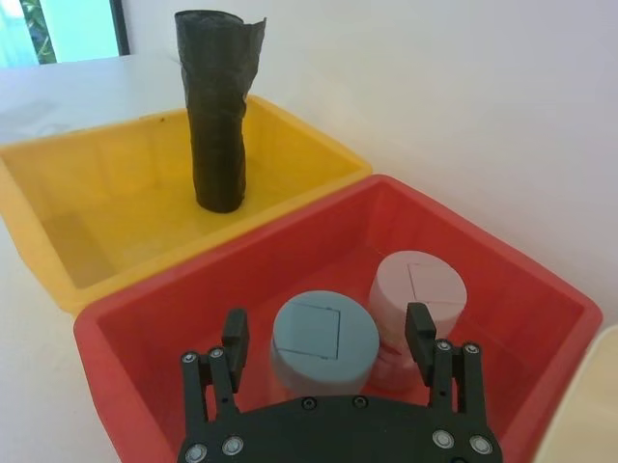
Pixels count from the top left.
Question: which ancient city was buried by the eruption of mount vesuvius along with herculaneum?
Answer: it was pompeii.

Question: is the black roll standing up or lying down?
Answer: standing upright

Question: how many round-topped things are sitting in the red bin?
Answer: there are two of them.

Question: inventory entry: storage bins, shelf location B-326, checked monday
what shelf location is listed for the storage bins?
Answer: the shelf location is B-326.

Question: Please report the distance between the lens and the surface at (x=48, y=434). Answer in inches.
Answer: About 7 inches.

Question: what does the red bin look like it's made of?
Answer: it looks like it's made of plastic.

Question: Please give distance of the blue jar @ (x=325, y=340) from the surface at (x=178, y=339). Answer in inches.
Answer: About 4 inches.

